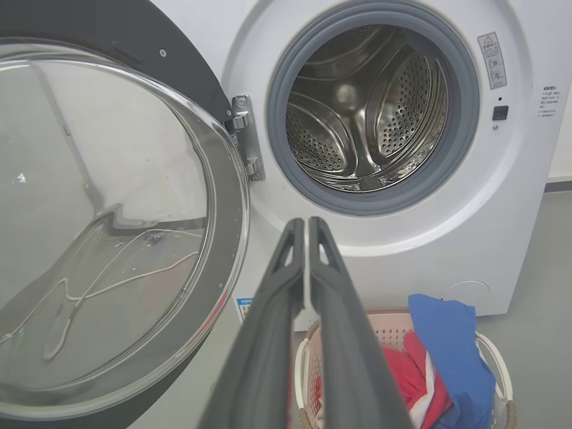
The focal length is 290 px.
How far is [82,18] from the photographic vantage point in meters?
0.251

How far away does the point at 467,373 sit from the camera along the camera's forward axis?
400mm

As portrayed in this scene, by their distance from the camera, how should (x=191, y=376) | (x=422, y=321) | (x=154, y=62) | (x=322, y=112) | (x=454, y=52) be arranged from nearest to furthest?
(x=154, y=62), (x=454, y=52), (x=422, y=321), (x=191, y=376), (x=322, y=112)

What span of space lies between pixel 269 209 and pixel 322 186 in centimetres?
10.8

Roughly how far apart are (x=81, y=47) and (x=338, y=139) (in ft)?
2.183

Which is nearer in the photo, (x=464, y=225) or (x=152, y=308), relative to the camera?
(x=152, y=308)

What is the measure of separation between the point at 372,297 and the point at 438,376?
0.665 feet

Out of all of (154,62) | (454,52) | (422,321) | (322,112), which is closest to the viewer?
(154,62)

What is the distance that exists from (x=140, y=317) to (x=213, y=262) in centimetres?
9.8

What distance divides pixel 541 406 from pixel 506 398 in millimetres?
211

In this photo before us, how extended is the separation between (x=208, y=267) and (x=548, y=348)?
0.708 m

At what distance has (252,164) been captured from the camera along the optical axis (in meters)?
0.485

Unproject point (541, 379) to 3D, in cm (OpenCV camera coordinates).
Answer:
(49.4, 32.4, 50.3)

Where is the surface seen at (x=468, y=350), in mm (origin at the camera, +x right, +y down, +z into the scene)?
(279, 210, 421)

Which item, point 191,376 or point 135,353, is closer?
point 135,353

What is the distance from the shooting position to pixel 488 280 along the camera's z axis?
1.857 feet

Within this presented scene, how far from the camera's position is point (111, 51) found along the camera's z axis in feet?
0.903

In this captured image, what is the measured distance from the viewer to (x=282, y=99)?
45.3 cm

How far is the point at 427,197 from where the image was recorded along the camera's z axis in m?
0.510

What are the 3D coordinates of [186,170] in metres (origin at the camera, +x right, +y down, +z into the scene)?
(-0.114, -0.050, 0.349)

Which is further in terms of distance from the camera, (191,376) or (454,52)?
(191,376)

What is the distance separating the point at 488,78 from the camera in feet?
1.324

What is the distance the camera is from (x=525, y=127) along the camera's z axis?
41.5cm
